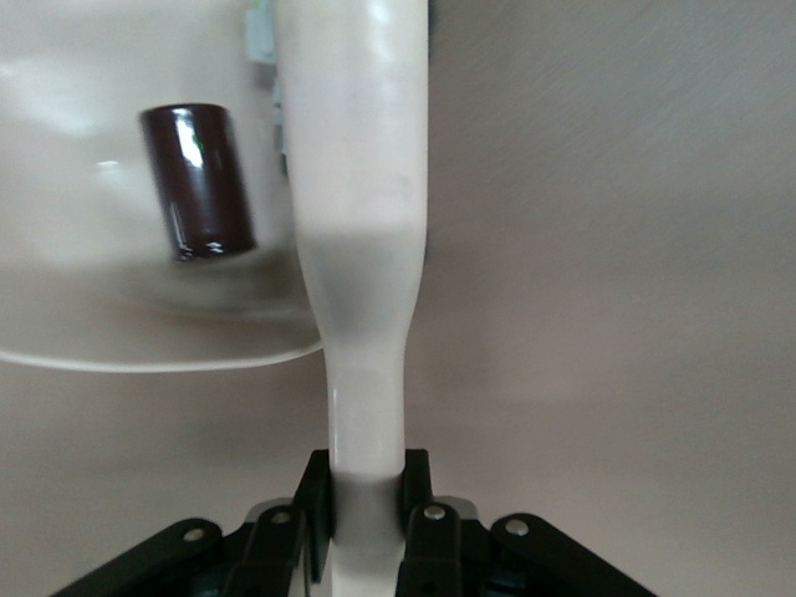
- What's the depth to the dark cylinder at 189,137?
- 16.7 centimeters
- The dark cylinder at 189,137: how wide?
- 3.0 centimeters
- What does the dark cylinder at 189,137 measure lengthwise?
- 5.4 centimeters
